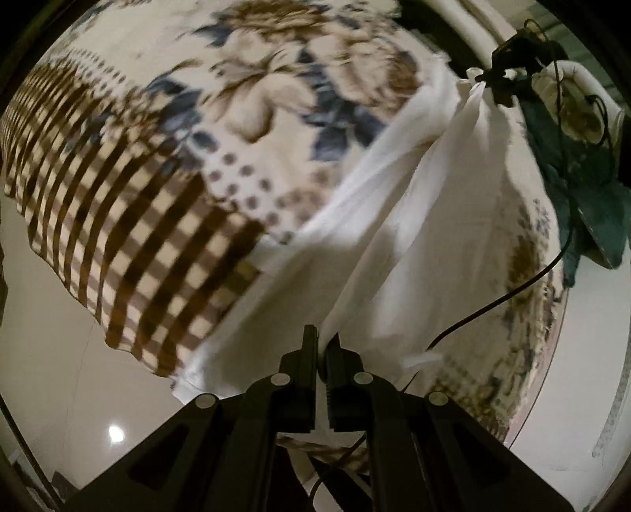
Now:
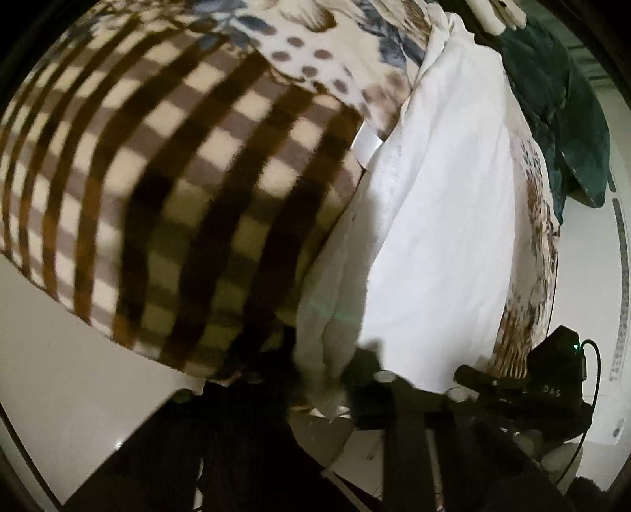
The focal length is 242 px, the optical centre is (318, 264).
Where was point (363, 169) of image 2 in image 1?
[257, 272]
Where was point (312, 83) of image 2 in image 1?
[231, 202]
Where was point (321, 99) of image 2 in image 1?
[233, 217]
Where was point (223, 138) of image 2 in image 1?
[169, 248]
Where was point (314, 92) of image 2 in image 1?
[229, 210]
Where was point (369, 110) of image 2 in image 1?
[279, 216]
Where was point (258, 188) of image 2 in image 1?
[185, 280]
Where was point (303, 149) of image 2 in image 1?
[214, 258]
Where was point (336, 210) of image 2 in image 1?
[231, 296]
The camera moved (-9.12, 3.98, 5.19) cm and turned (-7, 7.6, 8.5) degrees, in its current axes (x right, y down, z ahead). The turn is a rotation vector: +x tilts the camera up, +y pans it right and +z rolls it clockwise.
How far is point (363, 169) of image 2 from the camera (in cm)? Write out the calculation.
In image 1: (257, 272)
Lens distortion: small
With the camera's turn undone = (257, 272) rotated by (7, -7.6, -8.5) degrees = (221, 254)
Shift in x = 221 − 363 = -142 px
Pixels from centre = 221 − 318 = -97 px
Depth = (focal length × move right − pixels from centre × move ahead) / shift = (242 × (-9.12) − (-97) × 5.19) / (-142) = (-2207.04 − (-503.43)) / (-142) = -1703.61 / (-142) = 12.0 cm
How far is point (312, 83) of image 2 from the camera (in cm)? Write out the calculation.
In image 1: (231, 202)
Lens distortion: too large to triangulate
Depth ≈ 10.1 cm
